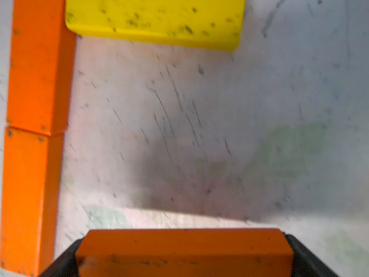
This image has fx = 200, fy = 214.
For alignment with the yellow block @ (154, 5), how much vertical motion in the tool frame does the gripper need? 95 mm up
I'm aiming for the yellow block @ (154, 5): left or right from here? Left
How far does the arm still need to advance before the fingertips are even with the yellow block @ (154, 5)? Around 52 mm
